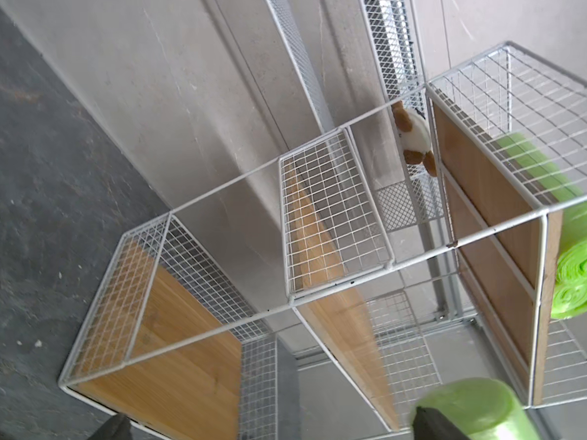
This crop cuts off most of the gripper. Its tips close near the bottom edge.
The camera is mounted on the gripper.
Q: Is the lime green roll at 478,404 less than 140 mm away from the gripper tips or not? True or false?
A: true
